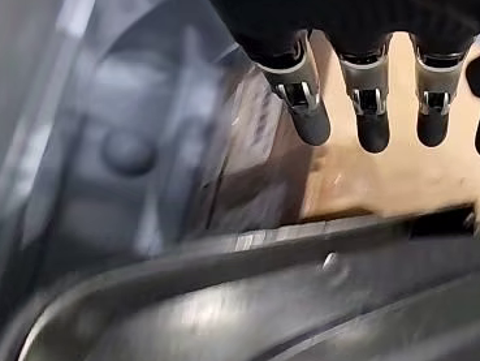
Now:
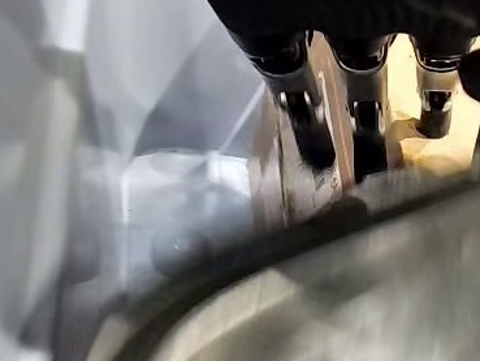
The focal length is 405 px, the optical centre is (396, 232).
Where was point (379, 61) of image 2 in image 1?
on the gripper
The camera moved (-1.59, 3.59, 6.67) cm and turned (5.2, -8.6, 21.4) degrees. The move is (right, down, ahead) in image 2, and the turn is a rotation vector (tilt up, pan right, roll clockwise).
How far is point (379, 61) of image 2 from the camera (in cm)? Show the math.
Match in image 1: it moves with the camera, so can't triangulate
Depth by eye ~ 13.6 cm
